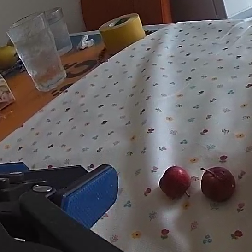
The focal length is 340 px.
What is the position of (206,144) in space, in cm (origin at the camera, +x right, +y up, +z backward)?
(7.2, -1.7, -30.5)

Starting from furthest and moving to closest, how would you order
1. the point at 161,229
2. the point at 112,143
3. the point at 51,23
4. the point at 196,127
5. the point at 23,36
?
the point at 51,23, the point at 23,36, the point at 112,143, the point at 196,127, the point at 161,229

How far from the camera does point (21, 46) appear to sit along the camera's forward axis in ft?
1.842

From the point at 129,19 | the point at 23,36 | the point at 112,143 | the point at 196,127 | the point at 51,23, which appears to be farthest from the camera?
the point at 51,23

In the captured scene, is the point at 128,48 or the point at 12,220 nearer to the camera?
the point at 12,220

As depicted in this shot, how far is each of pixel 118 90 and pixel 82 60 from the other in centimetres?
22.4

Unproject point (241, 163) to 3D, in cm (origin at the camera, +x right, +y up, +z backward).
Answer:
(9.2, -3.2, -26.6)

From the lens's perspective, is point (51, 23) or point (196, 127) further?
point (51, 23)

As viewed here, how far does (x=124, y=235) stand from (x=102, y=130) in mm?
165

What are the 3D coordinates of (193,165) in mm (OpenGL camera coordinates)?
(57, -34, -290)

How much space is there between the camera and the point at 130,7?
121.5 centimetres

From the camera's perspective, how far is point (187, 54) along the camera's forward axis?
19.50 inches

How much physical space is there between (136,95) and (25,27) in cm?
25.3

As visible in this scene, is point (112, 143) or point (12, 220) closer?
point (12, 220)

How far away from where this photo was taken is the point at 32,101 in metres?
0.587

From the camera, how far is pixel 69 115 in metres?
0.465

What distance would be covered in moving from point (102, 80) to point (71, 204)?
0.418 metres

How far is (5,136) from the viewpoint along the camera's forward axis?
1.641ft

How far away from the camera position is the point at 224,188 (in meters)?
0.241

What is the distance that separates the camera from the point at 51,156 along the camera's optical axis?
0.393 meters

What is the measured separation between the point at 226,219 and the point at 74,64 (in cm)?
50.4

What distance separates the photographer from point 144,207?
270 millimetres

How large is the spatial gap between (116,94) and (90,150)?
4.66 inches
